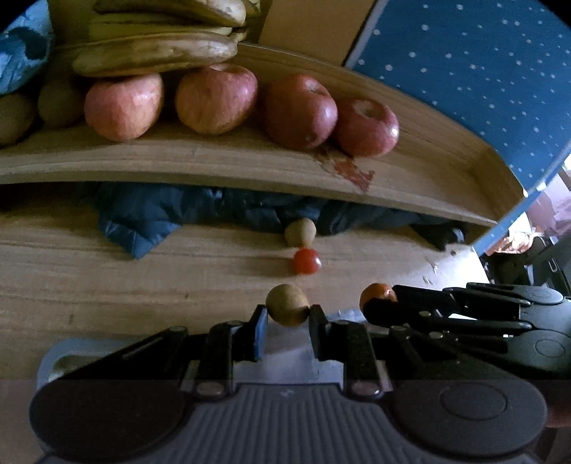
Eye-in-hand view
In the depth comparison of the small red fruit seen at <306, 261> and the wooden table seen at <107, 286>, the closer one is the wooden table.
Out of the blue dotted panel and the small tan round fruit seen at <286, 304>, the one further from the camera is the blue dotted panel.
